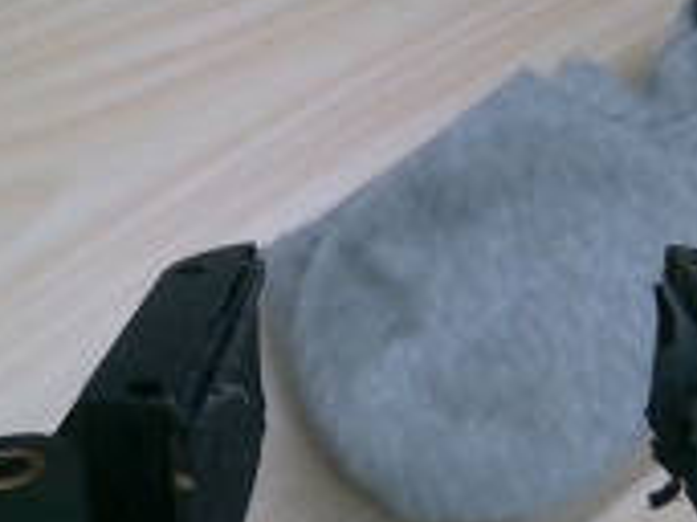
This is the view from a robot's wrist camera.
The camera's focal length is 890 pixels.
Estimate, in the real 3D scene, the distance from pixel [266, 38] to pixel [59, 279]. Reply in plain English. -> 85 millimetres or so.
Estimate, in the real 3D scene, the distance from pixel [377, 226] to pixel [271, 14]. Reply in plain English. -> 80 millimetres or so.
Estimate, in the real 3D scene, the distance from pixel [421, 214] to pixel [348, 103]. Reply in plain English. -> 46 millimetres or so.
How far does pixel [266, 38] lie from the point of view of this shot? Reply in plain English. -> I'd say 229 millimetres.
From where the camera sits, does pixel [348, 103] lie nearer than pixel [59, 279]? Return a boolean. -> false
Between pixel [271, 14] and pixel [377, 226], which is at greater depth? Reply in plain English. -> It would be pixel [271, 14].
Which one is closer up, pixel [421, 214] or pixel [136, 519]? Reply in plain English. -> Pixel [136, 519] sits closer.
